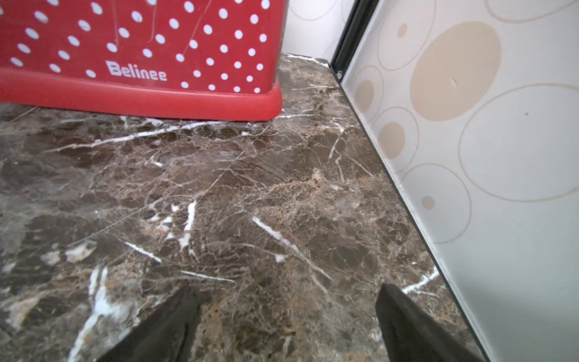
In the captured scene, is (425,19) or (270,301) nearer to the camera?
(270,301)

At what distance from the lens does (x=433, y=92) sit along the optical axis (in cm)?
27.5

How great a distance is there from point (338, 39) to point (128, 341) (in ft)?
1.642

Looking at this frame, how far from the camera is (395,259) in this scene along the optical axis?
20.0cm

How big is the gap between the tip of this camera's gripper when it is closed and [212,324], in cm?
8.1

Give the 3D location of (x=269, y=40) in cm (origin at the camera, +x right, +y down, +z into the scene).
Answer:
(-1.7, -11.6, 18.0)

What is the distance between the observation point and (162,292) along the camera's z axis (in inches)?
5.61

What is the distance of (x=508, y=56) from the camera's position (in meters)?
0.204

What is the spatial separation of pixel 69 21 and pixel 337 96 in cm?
30.7

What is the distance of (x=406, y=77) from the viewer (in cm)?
31.2

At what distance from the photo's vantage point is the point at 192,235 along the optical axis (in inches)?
6.58

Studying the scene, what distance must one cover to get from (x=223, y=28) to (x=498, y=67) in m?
0.277

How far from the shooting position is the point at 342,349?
15.0 centimetres

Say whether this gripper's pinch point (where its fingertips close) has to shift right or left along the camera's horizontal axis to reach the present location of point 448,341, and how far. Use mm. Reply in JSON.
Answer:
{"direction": "right", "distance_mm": 49}

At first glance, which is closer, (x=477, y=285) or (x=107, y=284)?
(x=107, y=284)

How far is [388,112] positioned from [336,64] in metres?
0.164

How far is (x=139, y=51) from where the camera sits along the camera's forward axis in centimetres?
16.5

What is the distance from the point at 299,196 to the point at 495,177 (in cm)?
21.2

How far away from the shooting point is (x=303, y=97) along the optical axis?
31.2 cm

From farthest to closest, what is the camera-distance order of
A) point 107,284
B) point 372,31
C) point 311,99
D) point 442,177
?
point 372,31
point 311,99
point 442,177
point 107,284

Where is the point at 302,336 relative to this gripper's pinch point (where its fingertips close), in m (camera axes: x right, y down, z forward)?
(0.010, 0.057, 0.053)

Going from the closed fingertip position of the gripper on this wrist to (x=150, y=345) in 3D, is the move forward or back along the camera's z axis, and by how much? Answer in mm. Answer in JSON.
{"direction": "back", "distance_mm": 32}

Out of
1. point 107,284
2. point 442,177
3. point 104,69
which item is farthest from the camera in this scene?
point 442,177

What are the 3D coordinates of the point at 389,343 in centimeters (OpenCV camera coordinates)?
(4.3, 6.4, 8.5)

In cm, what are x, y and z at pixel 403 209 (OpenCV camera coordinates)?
(13.6, 3.2, 23.9)

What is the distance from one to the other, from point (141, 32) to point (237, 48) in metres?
0.072

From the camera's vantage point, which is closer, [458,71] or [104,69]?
[104,69]
